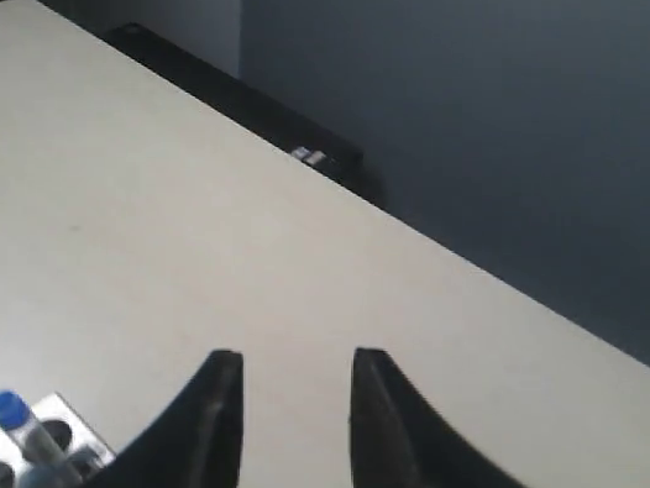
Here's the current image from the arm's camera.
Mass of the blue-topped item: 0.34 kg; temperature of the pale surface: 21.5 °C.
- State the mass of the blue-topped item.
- The blue-topped item has a mass of 0.34 kg.
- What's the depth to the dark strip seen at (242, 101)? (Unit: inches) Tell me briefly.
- Around 37.7 in.
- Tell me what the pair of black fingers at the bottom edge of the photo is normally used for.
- They are normally used for gripping and picking up objects.
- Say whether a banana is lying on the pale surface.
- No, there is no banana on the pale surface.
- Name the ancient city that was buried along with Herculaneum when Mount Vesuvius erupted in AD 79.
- The city was Pompeii.
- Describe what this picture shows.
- A slightly blurry view over a pale, mostly empty surface shows two black gripper fingers at the bottom, a white holder with round holes and a blue-topped clear item at the lower left, and a dark area beyond the surface's edge.
